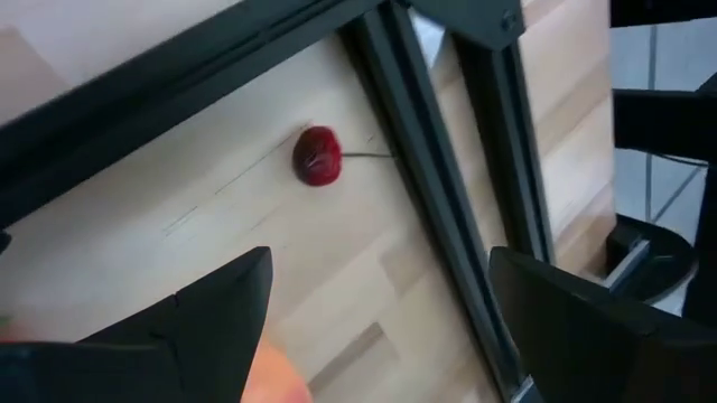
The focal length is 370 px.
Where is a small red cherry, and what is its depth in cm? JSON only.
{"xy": [317, 149], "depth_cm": 13.3}
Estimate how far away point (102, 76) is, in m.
0.09
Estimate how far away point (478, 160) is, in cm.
20.4
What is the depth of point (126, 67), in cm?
9.3
